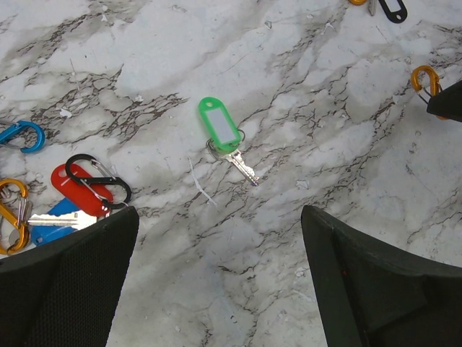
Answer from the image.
**Question:** Would you agree or disagree with calling it a mistake to say the blue tag at (52, 233) is right of the gripper from the camera's view?
**Answer:** agree

**Question:** Which side of the gripper, from the camera's view, would a correct description put the blue tag at (52, 233) on, right or left?
**Answer:** left

**Question:** If the picture were gradually cropped from its right side, which of the green-tagged key at (221, 129) or the blue clip at (21, 136) would survive longer?
**Answer:** the blue clip

**Question:** To look directly at the blue clip at (21, 136), should a person sharing the camera's viewpoint turn left or right?
**Answer:** left

